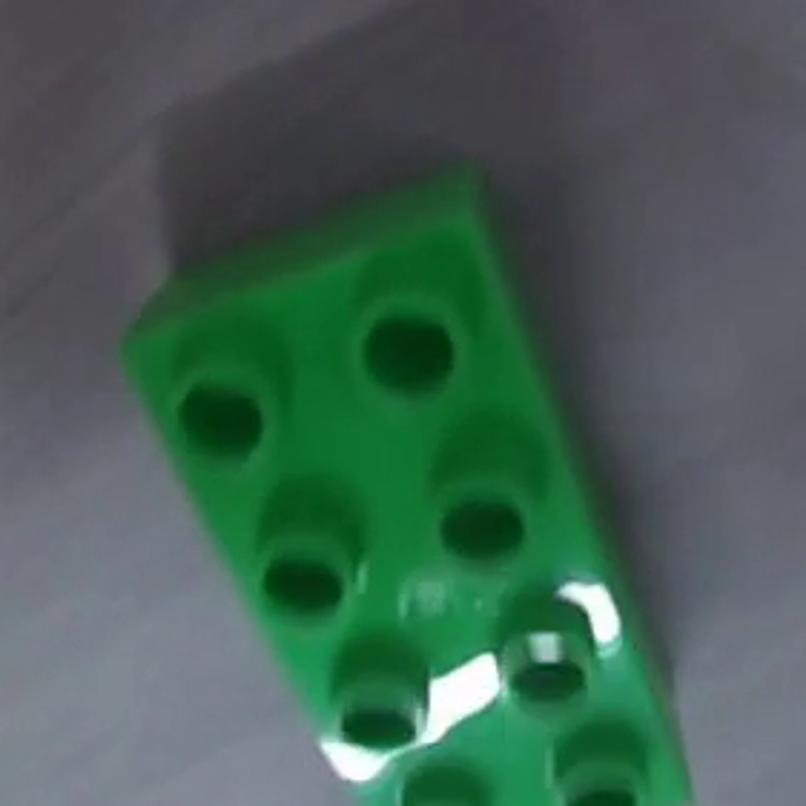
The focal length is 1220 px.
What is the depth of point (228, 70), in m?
0.103
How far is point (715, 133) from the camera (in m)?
0.105
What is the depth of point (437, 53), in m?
0.102
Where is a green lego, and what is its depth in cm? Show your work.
Position in the image: (345, 385)
Opposite edges: (252, 609), (586, 486)
Apparent span = √((586 - 252)² + (609 - 486)²) = 356 px
True span ≈ 2.9 cm
Distance = focal length · true span / apparent span = 1220 · 2.9 / 356 = 9.9 cm
